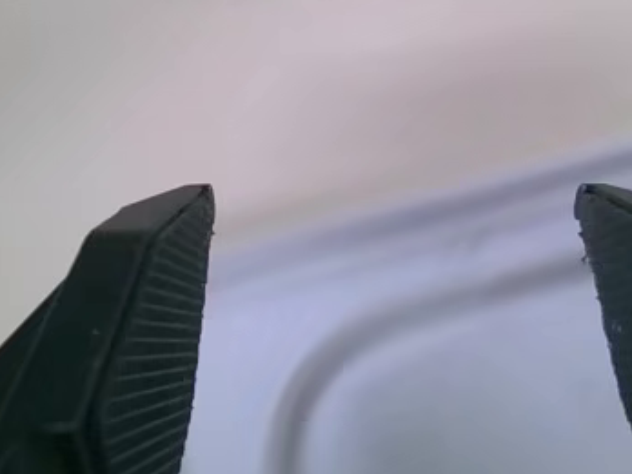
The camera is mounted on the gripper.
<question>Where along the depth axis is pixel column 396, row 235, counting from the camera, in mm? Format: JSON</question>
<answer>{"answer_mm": 153}</answer>
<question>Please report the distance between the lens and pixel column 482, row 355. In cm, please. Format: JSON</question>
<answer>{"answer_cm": 14.3}</answer>
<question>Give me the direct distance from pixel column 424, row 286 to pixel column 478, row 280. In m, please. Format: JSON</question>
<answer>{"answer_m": 0.011}</answer>
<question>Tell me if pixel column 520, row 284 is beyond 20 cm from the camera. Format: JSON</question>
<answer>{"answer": false}</answer>
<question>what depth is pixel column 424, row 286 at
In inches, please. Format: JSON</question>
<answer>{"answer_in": 5.8}</answer>
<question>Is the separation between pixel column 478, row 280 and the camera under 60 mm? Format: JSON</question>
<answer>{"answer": false}</answer>
